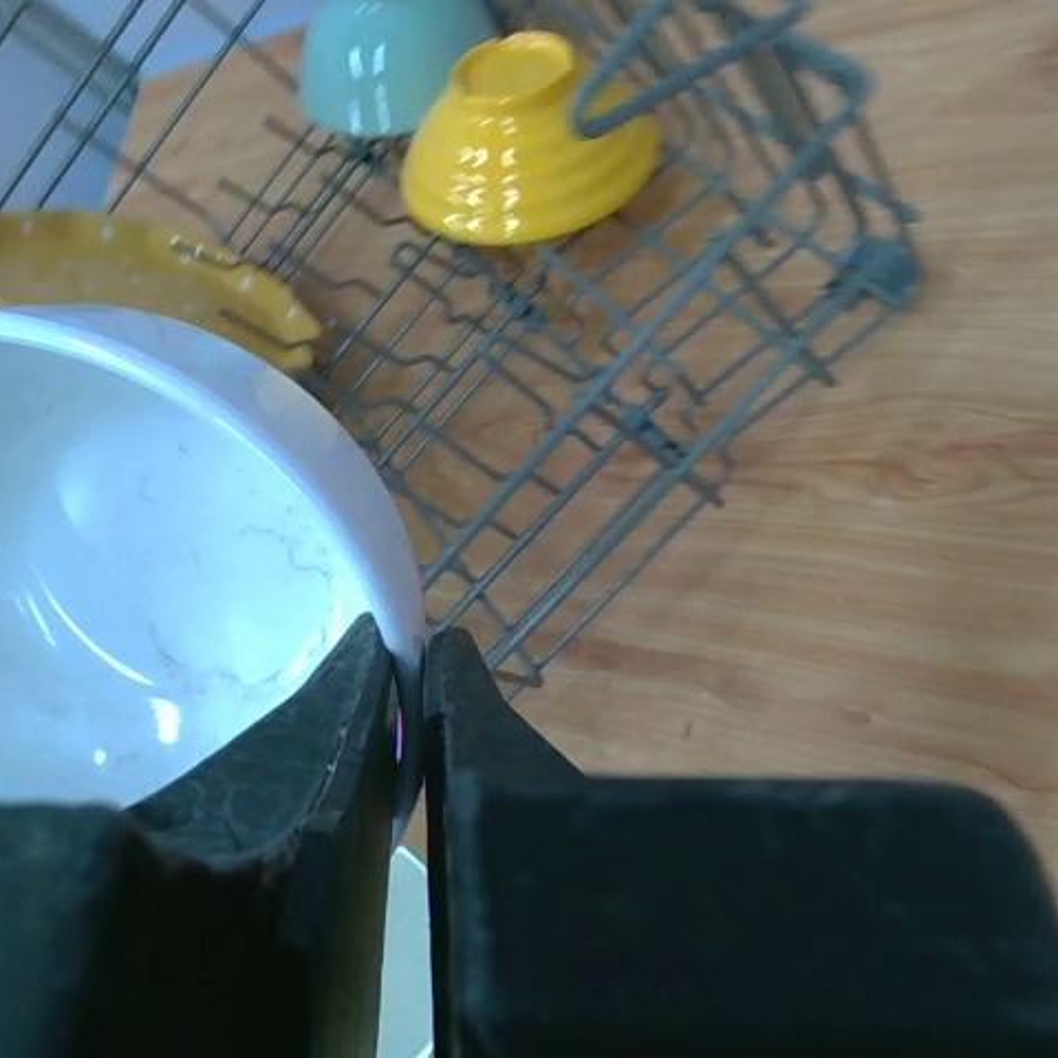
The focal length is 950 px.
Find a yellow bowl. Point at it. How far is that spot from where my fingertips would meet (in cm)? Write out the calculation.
Where the fingertips would meet: pixel (413, 638), depth ≈ 14.9 cm
Yellow bowl: pixel (510, 181), depth ≈ 42.2 cm
Forward = object depth - fingertip depth = 42.2 - 14.9 = 27.3 cm
Right of the fingertips ≈ 3.2 cm
Down from the fingertips ≈ -17.1 cm
Distance = √(forward² + right² + down²) = √(27.3² + 3.2² + (-17.1)²) = 32.4 cm
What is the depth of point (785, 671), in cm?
39.7
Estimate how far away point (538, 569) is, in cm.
48.1
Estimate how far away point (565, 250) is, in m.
0.523
